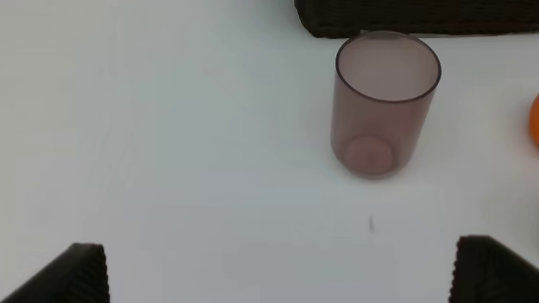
The width across the translucent pink cup at (388, 70) works out to 64 millimeters.
Based on the photo, the length of the translucent pink cup at (388, 70) is estimated at 105 millimeters.
